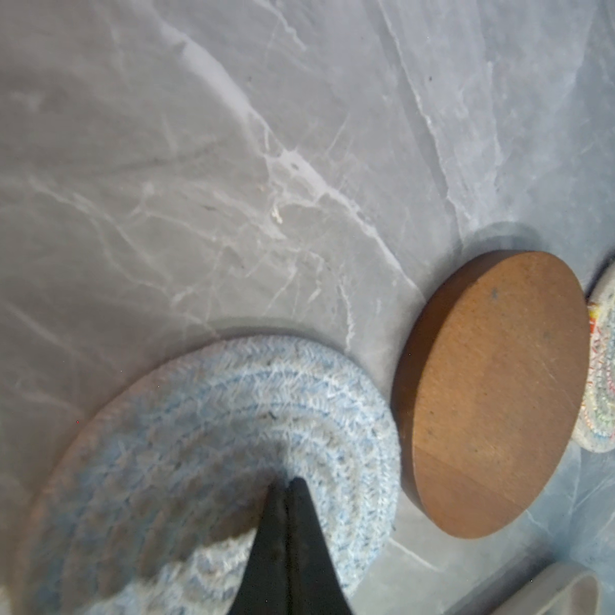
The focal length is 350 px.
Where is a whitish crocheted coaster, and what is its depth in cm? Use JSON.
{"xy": [262, 408], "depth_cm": 9.1}
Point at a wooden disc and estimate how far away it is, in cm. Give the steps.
Position in the image: (491, 376)
Opposite edges: (443, 530), (531, 251)
Span in pixels = √((531 − 443)² + (530 − 251)²) = 293 px
Physical span ≈ 10.1 cm
Depth = focal length × physical span / span in pixels = 350 × 10.1 / 293 = 12.1 cm
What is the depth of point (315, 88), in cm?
9.1
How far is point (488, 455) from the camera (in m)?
0.133
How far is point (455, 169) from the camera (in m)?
0.118
